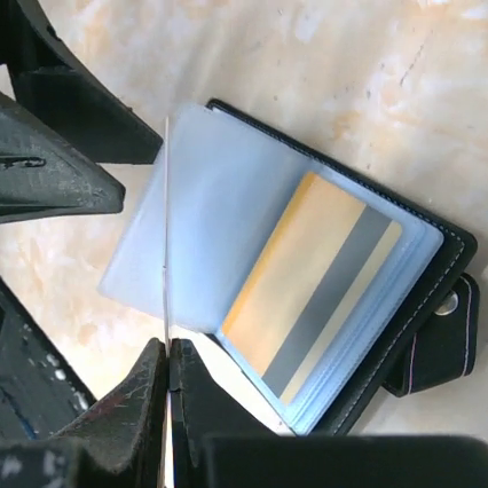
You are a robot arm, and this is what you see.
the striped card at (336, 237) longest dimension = 3.3 in
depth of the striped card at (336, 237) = 7.6 in
